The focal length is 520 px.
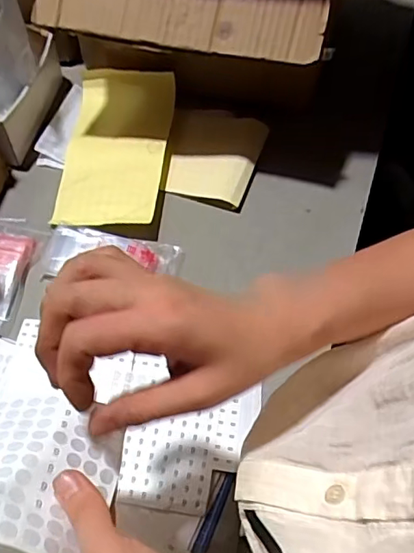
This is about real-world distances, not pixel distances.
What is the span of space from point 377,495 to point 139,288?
0.507 feet

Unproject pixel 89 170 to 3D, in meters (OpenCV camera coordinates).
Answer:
(-0.143, -0.120, 0.641)

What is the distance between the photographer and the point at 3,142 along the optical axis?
2.046ft

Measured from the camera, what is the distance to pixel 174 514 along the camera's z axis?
1.445ft

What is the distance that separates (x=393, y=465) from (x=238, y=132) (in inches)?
20.10

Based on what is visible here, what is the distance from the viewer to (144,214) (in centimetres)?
59.5

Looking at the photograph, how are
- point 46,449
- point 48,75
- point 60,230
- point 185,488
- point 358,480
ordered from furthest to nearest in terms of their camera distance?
point 48,75, point 60,230, point 185,488, point 46,449, point 358,480

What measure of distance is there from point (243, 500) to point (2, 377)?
0.989 feet

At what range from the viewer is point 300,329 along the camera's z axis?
0.305m

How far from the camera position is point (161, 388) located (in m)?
0.275

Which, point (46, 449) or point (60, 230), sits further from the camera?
point (60, 230)

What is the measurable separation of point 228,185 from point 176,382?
1.296 feet

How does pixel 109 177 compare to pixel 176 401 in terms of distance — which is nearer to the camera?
pixel 176 401

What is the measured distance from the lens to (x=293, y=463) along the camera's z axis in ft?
0.933

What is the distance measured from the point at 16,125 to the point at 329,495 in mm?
604

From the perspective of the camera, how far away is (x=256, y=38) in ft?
1.776

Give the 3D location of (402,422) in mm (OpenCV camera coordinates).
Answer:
(91, 70, 247)

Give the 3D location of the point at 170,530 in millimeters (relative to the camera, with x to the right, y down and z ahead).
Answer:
(-33, 226, 433)

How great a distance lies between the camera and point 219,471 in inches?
18.13

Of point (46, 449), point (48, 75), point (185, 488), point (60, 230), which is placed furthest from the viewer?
point (48, 75)

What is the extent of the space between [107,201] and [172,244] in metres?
0.094

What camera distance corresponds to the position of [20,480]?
0.894 feet

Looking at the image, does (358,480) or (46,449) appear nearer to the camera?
(358,480)
